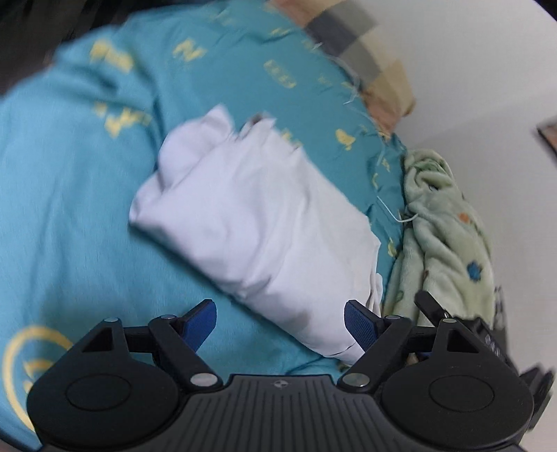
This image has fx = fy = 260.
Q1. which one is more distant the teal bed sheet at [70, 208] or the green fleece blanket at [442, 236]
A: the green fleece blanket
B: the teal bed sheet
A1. A

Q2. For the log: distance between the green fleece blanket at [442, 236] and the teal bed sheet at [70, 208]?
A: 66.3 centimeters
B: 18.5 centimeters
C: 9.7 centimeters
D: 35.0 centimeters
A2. A

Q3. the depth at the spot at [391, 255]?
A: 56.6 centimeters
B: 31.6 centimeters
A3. A

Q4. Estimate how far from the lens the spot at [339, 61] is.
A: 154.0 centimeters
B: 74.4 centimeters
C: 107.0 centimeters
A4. B

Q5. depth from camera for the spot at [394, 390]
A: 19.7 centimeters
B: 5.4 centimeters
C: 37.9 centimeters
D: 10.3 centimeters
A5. B

